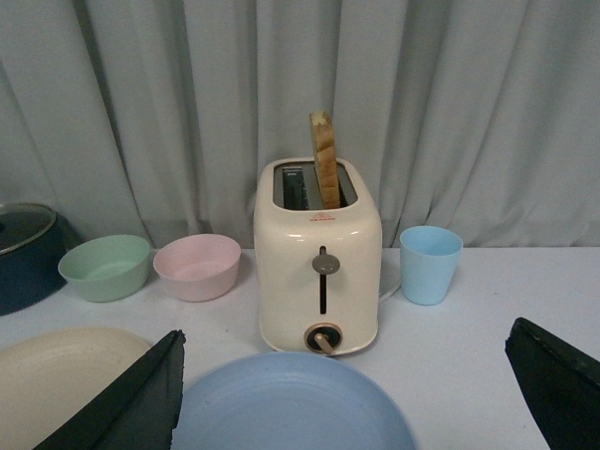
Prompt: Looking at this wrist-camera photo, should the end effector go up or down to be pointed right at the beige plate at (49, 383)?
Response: down

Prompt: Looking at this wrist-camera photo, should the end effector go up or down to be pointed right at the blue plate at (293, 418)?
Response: down

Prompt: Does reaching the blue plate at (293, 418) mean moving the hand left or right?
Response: left

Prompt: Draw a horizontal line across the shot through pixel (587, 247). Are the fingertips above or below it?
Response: below

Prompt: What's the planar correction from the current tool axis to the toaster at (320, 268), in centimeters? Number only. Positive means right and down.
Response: 1.1, 12.1

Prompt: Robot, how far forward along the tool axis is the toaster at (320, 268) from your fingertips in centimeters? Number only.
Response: 21.2

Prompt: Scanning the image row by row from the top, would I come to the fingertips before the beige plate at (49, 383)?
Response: yes

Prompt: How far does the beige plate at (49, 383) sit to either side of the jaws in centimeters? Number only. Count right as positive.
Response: -26.3

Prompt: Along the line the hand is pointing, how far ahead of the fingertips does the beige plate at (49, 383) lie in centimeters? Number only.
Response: 19.9

